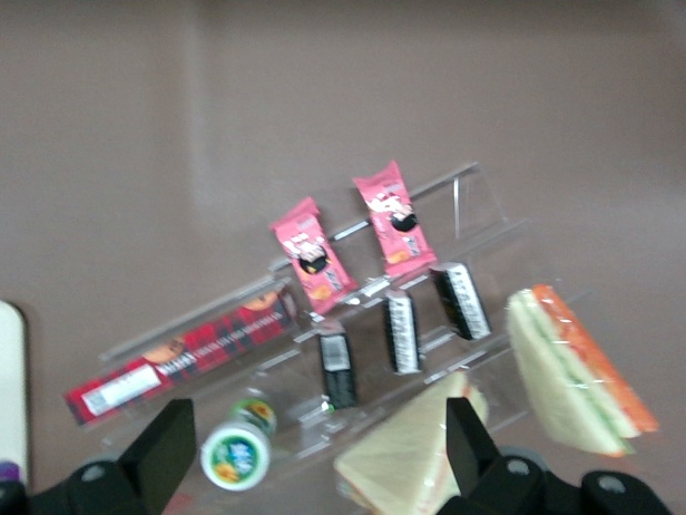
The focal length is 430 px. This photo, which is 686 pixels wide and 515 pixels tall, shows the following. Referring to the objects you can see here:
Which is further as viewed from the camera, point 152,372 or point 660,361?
point 660,361

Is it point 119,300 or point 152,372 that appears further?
point 119,300

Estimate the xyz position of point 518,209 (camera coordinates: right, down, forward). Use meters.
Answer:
(0.230, -0.064, 0.556)

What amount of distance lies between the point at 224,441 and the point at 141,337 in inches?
9.05

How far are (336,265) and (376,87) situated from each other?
245 mm

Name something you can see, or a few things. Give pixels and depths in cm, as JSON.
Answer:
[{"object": "sandwich", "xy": [574, 377], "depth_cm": 33.6}, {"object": "plain wedge", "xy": [409, 459], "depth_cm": 33.9}]

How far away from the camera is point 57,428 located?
539 mm

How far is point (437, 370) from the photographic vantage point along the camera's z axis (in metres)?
0.55

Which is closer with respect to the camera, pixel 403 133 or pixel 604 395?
pixel 604 395

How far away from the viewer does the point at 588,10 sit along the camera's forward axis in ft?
1.84

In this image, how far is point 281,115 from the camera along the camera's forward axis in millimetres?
549

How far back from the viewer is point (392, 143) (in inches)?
21.75

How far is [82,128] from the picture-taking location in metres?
0.54

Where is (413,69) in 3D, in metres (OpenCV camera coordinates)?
(0.092, -0.245, 0.554)

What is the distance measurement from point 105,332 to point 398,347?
0.38m

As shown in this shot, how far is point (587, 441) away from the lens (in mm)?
320

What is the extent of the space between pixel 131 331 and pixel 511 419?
499mm

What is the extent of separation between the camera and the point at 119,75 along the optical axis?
545 mm
